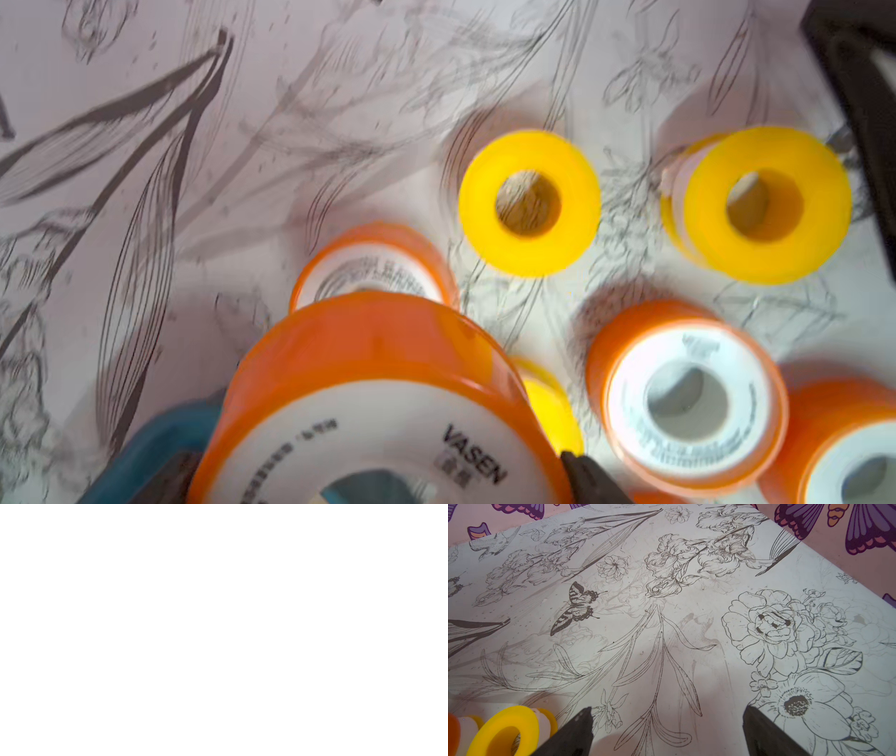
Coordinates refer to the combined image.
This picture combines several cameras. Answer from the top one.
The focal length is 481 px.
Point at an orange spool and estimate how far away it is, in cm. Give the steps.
Pixel: (365, 419)
Edges: (197, 469), (561, 469)
Span in pixels = 561 - 197 = 364 px
Physical span ≈ 6.3 cm
Depth = focal length * physical span / span in pixels = 481 * 6.3 / 364 = 8.3 cm
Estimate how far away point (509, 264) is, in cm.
20.7
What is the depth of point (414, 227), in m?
0.237
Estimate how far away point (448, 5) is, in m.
0.225
